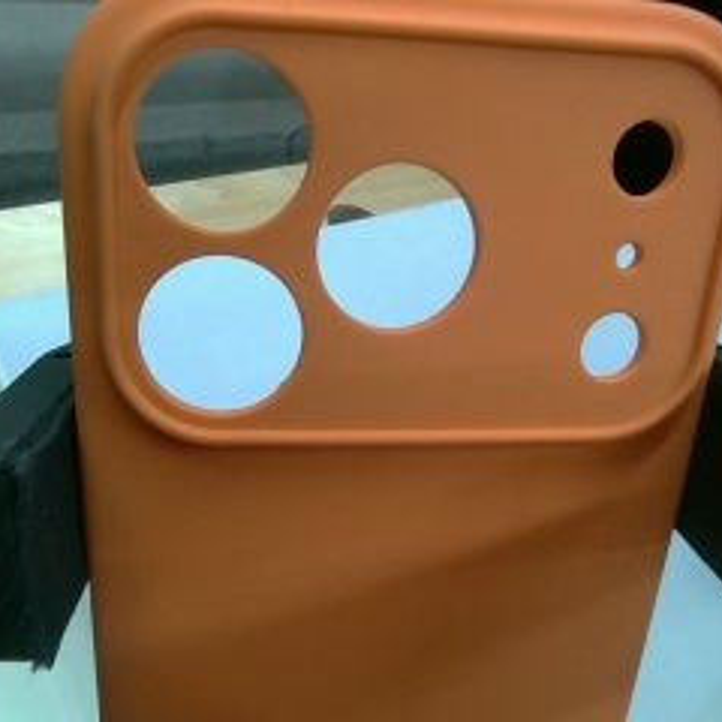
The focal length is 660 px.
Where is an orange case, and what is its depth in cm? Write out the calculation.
Position in the image: (380, 539)
Endpoints: (76, 361), (708, 361)
Span in pixels = 708 - 76 = 632 px
Physical span ≈ 7.4 cm
Distance = focal length × physical span / span in pixels = 660 × 7.4 / 632 = 7.7 cm
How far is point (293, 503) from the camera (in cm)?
8.0
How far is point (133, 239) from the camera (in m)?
0.068
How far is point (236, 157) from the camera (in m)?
1.762
